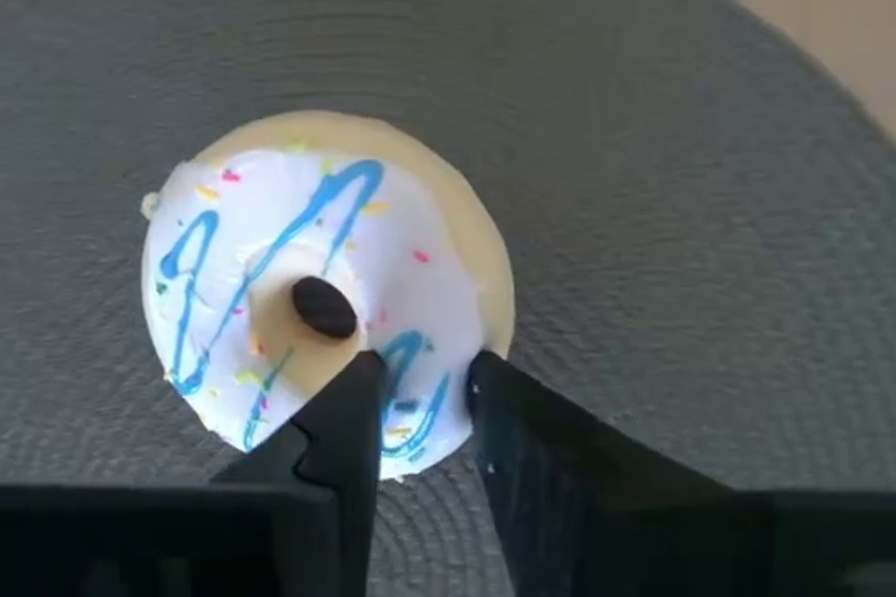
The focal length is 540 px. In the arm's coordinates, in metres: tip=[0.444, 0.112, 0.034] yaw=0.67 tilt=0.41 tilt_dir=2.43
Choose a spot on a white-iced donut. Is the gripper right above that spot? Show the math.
White-iced donut: pixel (317, 315)
Where the gripper would land: (422, 389)
Error right in the image ≈ -0.024 m
Error up in the image ≈ 0.015 m
Image right, in the arm's axes = (cos(yaw), sin(yaw)) = (cos(0.67), sin(0.67)) = (0.784, 0.621)
Image up, in the arm's axes = (-sin(yaw), cos(yaw)) = (-0.621, 0.784)
Move = error right × image right + error up × image up = -0.024 × (0.784, 0.621) + 0.015 × (-0.621, 0.784) = (-0.028, -0.003) m
Goal = tip + move = (0.444, 0.112) + (-0.028, -0.003) = (0.416, 0.109) m
Distance to move = √((-0.028)² + (-0.003)²) = 0.028 m
Lined up (within 0.02 m)? 0.028 ≥ 0.02, so no
